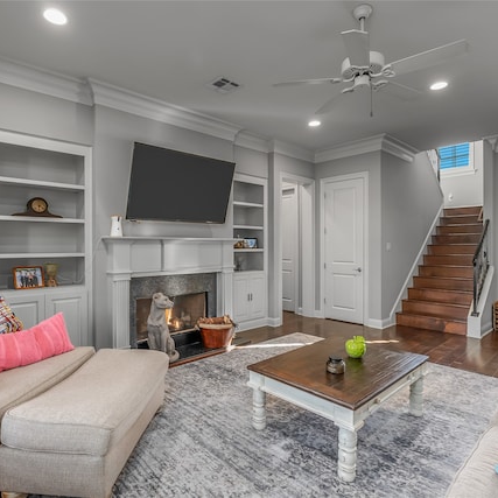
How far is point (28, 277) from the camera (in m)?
3.25
